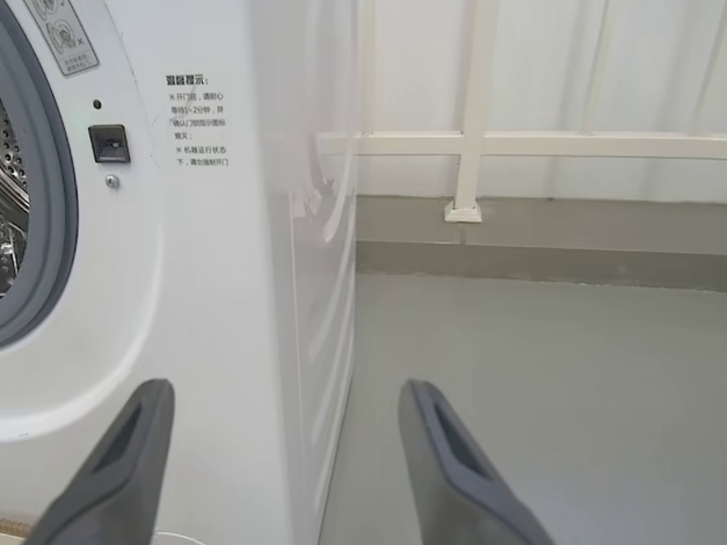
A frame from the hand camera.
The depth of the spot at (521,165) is 124.4 centimeters.
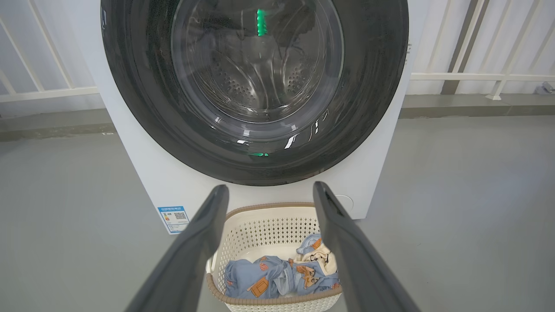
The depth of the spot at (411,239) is 58.5 centimeters.
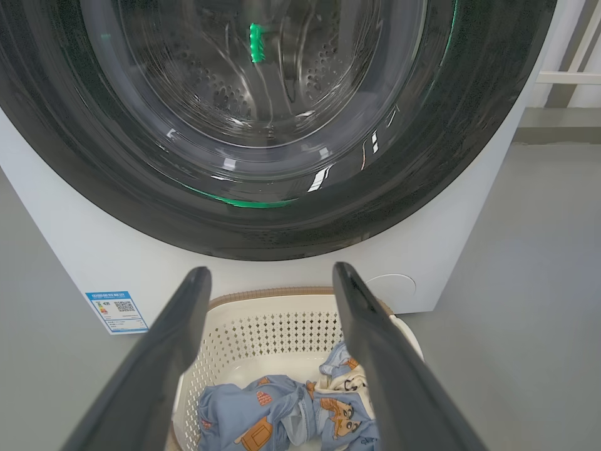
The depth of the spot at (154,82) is 30.2 centimeters.
